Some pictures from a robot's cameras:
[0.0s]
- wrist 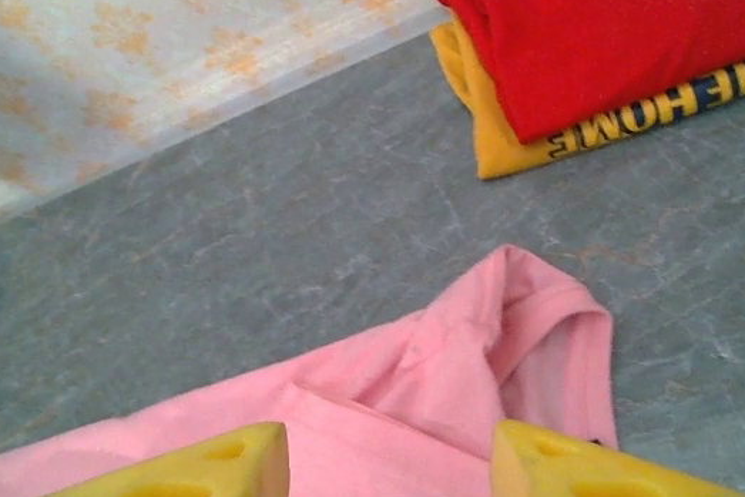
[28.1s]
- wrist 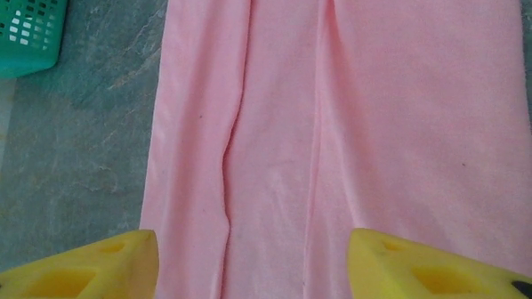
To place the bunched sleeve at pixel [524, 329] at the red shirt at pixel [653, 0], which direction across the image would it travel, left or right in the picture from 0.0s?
right

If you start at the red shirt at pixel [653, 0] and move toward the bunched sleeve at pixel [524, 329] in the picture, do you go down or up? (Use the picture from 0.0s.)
down

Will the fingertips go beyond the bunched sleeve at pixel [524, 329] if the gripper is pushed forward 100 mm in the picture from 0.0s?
nope

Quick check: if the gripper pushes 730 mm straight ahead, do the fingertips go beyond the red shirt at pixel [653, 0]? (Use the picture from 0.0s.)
yep

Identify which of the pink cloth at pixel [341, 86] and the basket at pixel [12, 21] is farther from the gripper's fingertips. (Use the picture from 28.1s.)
the basket

